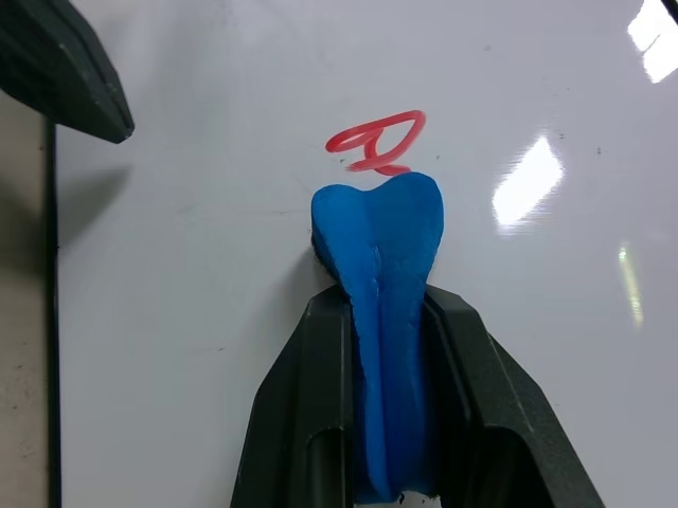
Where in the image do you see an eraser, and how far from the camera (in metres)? (380, 238), 0.10 m
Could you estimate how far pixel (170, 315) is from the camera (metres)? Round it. Approx. 0.11 m
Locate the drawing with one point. (376, 139)
